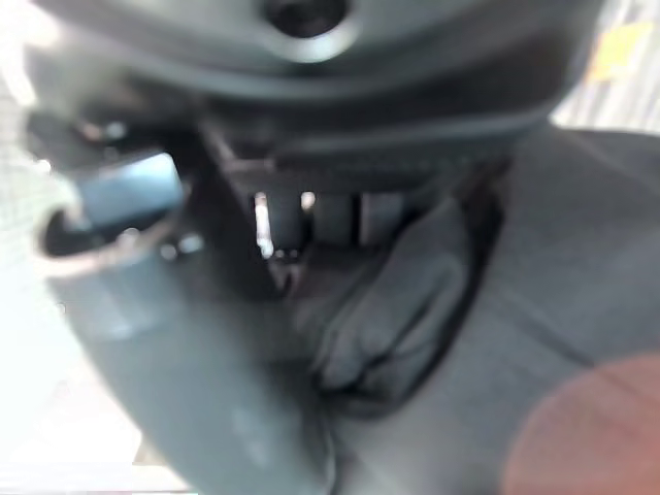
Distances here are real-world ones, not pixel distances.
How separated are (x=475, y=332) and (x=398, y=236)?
35mm

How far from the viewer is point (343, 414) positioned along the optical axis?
8.1cm

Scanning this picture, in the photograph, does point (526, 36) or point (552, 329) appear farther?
point (552, 329)

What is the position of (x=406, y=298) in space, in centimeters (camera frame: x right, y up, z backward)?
(2.0, -1.0, -7.8)

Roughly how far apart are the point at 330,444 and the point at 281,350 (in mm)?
33

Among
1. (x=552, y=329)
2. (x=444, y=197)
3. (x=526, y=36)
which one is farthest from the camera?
(x=444, y=197)

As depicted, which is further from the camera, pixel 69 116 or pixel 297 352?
pixel 297 352

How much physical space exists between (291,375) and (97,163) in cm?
5.8

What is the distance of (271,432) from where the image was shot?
71 mm

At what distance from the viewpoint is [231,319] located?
0.064 m

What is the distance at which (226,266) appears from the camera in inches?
2.47

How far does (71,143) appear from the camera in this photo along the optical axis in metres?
0.057

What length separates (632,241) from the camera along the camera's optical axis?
69 millimetres

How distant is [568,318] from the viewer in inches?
2.64

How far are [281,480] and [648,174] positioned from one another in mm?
122

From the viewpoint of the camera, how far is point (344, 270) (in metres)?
0.093

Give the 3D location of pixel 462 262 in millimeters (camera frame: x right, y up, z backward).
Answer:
(34, -1, -78)

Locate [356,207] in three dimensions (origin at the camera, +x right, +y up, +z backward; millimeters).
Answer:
(9, 15, -95)

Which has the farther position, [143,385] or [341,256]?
[341,256]

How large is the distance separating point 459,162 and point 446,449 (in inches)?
2.55

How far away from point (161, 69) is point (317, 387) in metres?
0.074

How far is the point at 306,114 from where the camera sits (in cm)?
5.4

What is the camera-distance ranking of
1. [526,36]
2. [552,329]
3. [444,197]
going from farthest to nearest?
[444,197], [552,329], [526,36]
